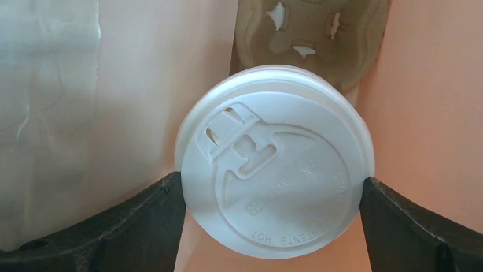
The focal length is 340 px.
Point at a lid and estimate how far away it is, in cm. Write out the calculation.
Pixel: (275, 154)
Endpoints: (205, 95), (342, 232)
Apparent size = √((342 - 205)² + (232 - 95)²) = 194 px
True size ≈ 7.8 cm
Depth = focal length × true size / apparent size = 340 × 7.8 / 194 = 13.7 cm
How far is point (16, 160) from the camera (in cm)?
8.5
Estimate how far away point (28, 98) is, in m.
0.088
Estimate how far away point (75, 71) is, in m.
0.102
